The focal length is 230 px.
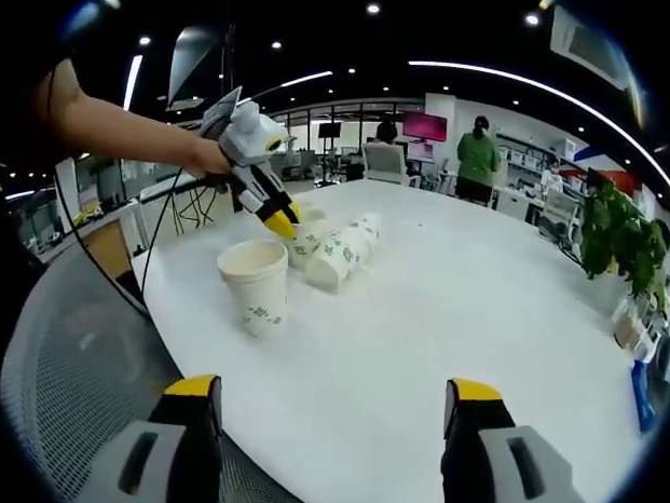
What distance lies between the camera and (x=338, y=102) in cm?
399.7

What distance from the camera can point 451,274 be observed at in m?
0.313

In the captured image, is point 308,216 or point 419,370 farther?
point 308,216

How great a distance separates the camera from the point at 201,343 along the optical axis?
20.3 cm

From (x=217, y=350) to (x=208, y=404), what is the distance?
16.0cm

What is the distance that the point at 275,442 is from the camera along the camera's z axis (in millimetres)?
127

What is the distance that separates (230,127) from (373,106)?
4699mm

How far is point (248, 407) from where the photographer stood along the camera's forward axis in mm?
151

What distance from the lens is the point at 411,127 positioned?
3.137m

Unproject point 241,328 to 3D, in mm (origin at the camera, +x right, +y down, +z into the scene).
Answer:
(-104, 85, 227)

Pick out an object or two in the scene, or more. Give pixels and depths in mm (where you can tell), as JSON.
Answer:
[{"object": "tabletop", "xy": [472, 307], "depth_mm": 254}, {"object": "single cup", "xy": [256, 283], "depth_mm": 193}, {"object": "held cup", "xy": [305, 238], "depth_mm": 322}, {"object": "grey mesh chair", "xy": [72, 361]}]

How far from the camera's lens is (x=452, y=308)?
0.835 feet

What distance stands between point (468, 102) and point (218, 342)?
4.791 m

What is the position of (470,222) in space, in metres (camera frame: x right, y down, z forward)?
(0.333, -0.073, 0.484)

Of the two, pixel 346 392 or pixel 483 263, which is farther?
pixel 483 263

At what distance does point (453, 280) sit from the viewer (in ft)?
0.986

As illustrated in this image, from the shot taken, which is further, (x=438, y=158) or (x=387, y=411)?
(x=438, y=158)

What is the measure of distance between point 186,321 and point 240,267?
4.24 inches
